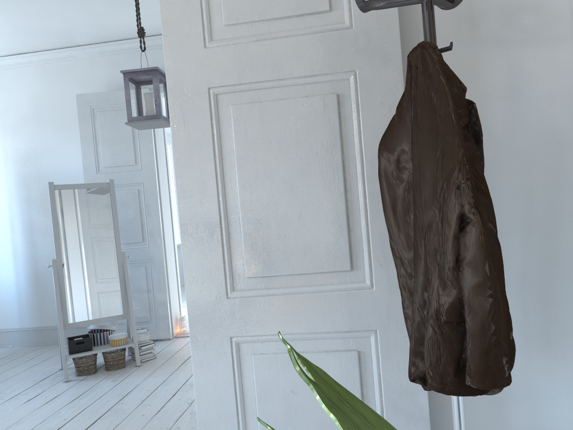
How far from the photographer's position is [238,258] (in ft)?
4.69

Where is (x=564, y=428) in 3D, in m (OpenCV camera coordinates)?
(0.79, 0.58, 1.40)

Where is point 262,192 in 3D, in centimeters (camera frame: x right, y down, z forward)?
(-7, -9, 141)

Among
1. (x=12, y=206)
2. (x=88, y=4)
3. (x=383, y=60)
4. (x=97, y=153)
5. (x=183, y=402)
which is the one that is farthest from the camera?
(x=12, y=206)

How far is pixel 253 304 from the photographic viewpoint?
1421 mm

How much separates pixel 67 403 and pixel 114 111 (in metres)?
2.60

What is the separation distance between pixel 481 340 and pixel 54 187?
368 centimetres

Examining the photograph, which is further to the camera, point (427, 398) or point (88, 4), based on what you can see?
point (88, 4)

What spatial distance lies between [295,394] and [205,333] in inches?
12.3

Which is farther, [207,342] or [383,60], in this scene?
[207,342]

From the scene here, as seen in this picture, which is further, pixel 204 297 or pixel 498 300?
pixel 204 297

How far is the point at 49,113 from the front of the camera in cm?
481

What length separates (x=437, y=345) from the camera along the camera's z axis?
97 cm

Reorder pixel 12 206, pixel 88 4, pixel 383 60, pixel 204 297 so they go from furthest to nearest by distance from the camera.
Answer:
pixel 12 206, pixel 88 4, pixel 204 297, pixel 383 60

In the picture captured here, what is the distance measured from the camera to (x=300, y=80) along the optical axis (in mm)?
1381

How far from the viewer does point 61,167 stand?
4.81 m

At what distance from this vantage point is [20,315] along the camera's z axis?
16.2ft

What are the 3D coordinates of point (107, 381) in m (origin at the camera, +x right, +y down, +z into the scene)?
(-1.29, 1.14, 3.58)

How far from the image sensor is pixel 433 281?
0.95 metres

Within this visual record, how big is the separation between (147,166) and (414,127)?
3906 millimetres

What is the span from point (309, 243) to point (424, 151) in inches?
19.6

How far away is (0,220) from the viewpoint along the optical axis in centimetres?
492

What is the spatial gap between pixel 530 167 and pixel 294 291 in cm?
75
